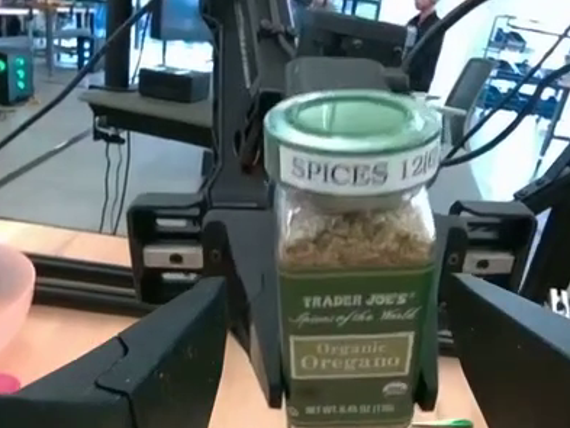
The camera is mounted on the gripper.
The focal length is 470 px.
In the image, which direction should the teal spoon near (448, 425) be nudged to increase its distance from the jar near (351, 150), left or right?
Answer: Right
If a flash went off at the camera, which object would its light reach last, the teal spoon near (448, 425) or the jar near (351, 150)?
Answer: The teal spoon
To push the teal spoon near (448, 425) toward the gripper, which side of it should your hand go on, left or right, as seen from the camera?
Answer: Right
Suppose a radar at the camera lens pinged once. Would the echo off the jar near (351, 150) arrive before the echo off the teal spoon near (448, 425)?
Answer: Yes
